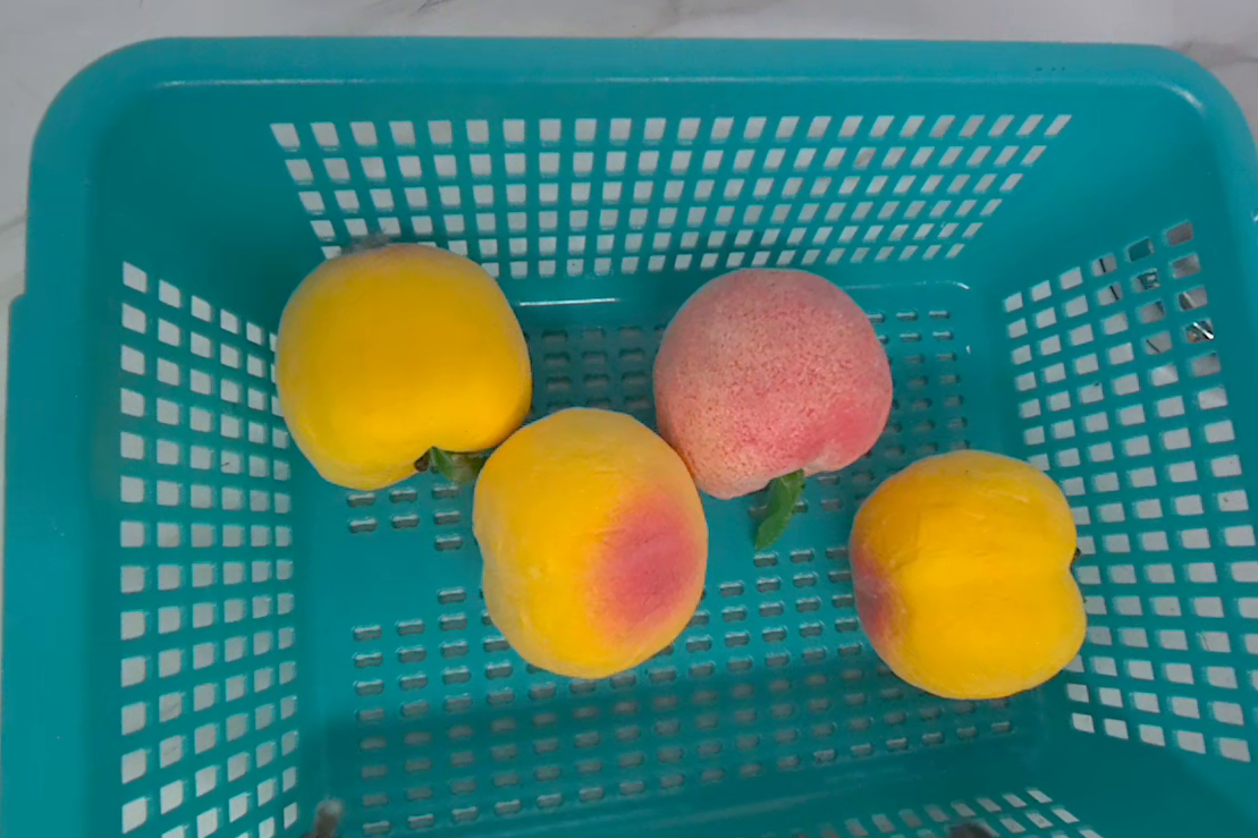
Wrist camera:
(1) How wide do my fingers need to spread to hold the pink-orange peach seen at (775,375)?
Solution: 3.0 in
